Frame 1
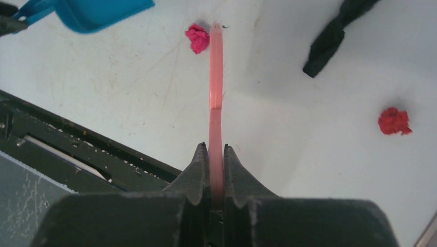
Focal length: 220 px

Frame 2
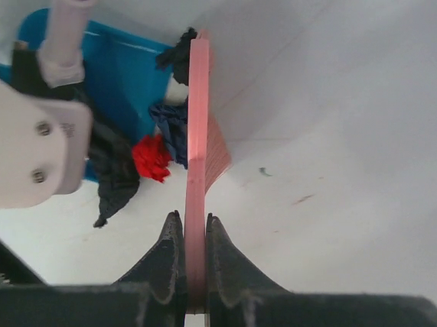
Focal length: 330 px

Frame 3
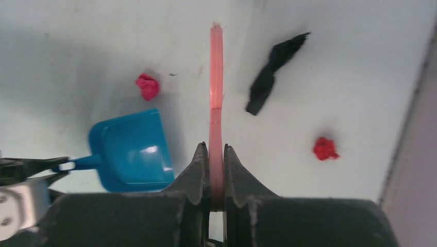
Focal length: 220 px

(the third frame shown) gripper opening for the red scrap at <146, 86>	3.1 cm
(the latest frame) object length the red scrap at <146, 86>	4.3 cm
